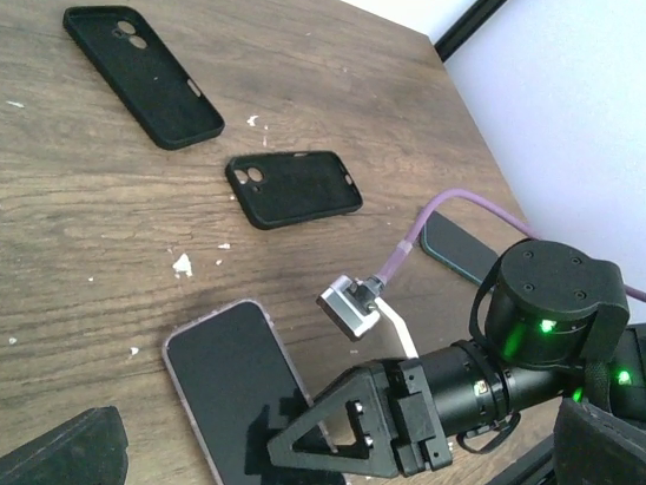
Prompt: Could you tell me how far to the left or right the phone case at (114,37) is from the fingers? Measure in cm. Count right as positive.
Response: -20.2

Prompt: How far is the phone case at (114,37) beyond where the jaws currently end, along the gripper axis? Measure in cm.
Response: 39.1

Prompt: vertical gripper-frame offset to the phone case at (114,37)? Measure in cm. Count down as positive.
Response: -8.4

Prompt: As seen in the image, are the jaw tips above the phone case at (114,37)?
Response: no

